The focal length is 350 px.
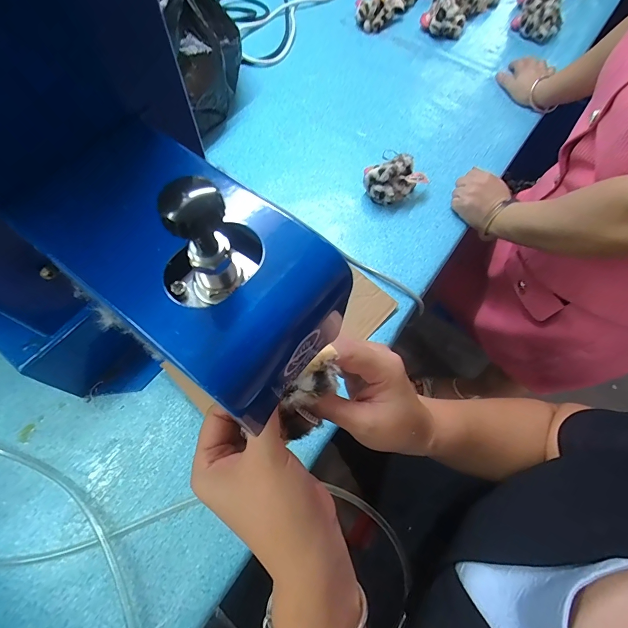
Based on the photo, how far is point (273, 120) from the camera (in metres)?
0.64

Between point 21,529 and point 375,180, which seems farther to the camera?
point 375,180

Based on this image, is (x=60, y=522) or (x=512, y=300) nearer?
(x=60, y=522)

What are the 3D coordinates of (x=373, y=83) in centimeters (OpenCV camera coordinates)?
(13.1, -50.3, 75.3)

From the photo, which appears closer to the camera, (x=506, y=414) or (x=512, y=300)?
(x=506, y=414)

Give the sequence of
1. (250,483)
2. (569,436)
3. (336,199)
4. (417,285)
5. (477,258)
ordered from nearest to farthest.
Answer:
(250,483) → (569,436) → (417,285) → (336,199) → (477,258)

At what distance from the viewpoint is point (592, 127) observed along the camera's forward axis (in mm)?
404

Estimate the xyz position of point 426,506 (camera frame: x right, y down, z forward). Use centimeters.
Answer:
(16.3, 27.8, 49.8)

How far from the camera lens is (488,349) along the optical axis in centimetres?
72.4

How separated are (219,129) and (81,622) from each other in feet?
2.28

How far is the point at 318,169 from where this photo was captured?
0.58m

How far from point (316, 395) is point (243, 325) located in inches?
4.62

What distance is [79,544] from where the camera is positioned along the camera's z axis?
0.35 metres

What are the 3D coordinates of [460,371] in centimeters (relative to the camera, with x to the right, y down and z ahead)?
(52.0, 20.5, 122.6)

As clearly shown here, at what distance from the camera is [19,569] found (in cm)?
33.7

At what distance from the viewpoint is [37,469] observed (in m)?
0.37

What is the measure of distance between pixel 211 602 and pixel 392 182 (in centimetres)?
55.3

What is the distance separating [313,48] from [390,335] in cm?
69.3

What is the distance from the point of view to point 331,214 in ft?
1.76

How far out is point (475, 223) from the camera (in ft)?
1.69

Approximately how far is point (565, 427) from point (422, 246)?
284 mm

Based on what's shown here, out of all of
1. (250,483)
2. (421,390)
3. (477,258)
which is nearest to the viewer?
(250,483)

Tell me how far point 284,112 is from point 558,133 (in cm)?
54.0
